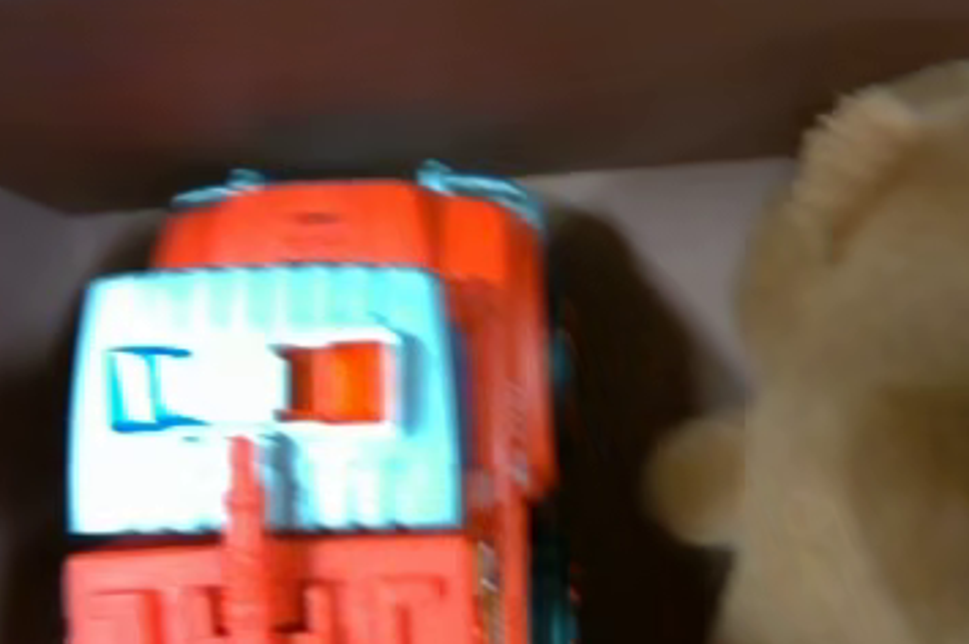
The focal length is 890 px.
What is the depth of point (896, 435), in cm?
9.4
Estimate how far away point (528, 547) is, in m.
0.115
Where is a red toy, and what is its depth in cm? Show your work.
Position in the image: (317, 593)
Endpoints: (70, 559), (539, 539)
Span in pixels = sqrt((539 - 70)**2 + (559 - 539)**2) = 469 px
True span ~ 5.4 cm
Depth = focal length * true span / span in pixels = 890 * 5.4 / 469 = 10.2 cm
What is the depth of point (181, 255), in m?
0.112
